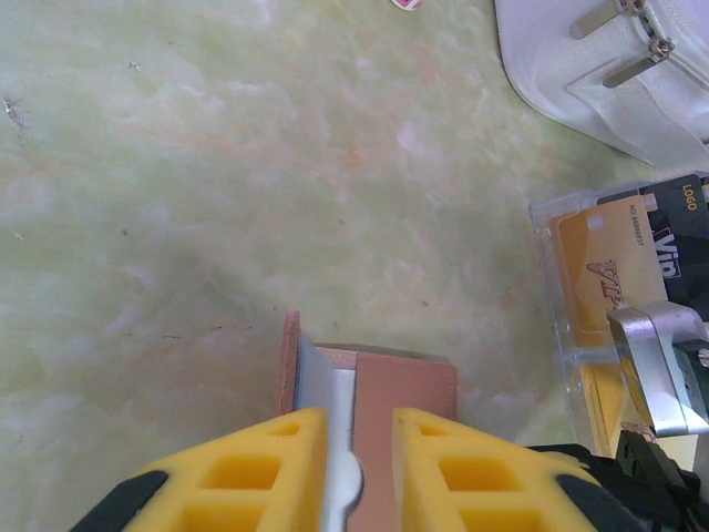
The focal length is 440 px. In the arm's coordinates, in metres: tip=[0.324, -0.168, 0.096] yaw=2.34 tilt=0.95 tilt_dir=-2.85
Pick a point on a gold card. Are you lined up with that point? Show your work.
Gold card: at (609, 268)
Going straight down, the gripper lands at: (239, 398)
Gap right in the picture ≈ 0.211 m
Gap up in the picture ≈ 0.078 m
Picture right, in the arm's axes = (cos(yaw), sin(yaw)) = (cos(2.34), sin(2.34)) = (-0.696, 0.718)
Picture up, in the arm's axes = (-sin(yaw), cos(yaw)) = (-0.718, -0.696)
Move = gap right × picture right + gap up × picture up = 0.211 × (-0.696, 0.718) + 0.078 × (-0.718, -0.696) = (-0.203, 0.097) m
Goal = tip + move = (0.324, -0.168) + (-0.203, 0.097) = (0.121, -0.071) m
Length of the move = √((-0.203)² + 0.097²) = 0.225 m
Lined up (within 0.02 m)? 0.225 ≥ 0.02, so no
